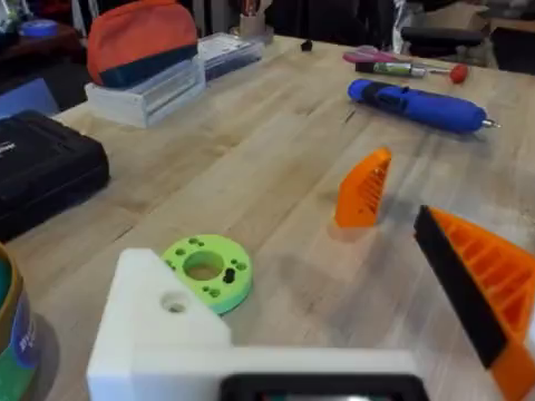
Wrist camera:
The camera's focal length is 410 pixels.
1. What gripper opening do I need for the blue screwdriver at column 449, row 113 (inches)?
1.7 inches.
